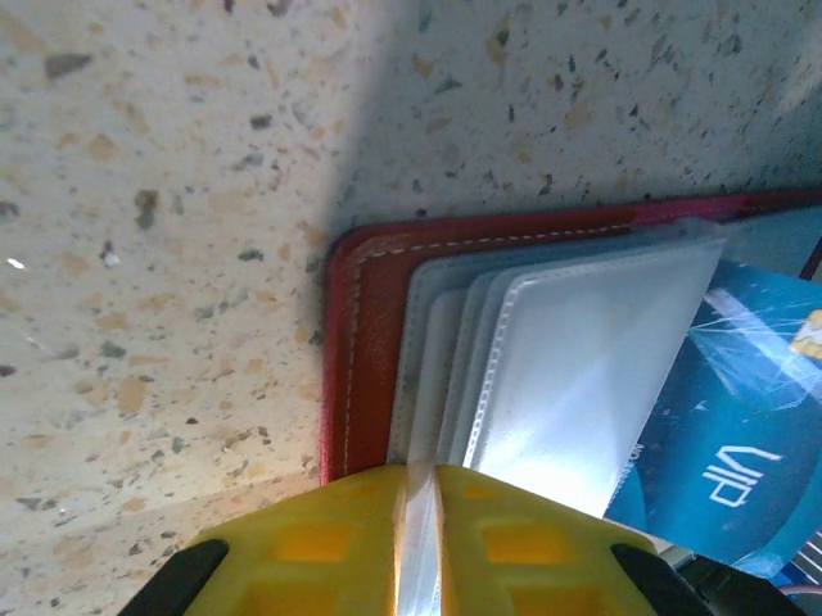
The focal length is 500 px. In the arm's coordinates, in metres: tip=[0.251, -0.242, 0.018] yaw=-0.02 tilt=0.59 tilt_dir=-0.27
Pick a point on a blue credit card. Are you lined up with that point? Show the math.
Blue credit card: pixel (737, 443)
Where the gripper would land: (416, 489)
Error right in the image ≈ 0.081 m
Error up in the image ≈ -0.019 m (measured in the arm's xy plane; from this camera angle, the point appears above the landing spot)
Image right, in the arm's axes = (cos(yaw), sin(yaw)) = (cos(-0.02), sin(-0.02)) = (1.000, -0.020)
Image up, in the arm's axes = (-sin(yaw), cos(yaw)) = (0.020, 1.000)
Move = error right × image right + error up × image up = 0.081 × (1.000, -0.020) + (-0.019) × (0.020, 1.000) = (0.081, -0.021) m
New position = tip + move = (0.251, -0.242) + (0.081, -0.021) = (0.332, -0.263) m
Length of the move = √(0.081² + (-0.021)²) = 0.084 m
Lined up (within 0.02 m)? 0.084 ≥ 0.02, so no
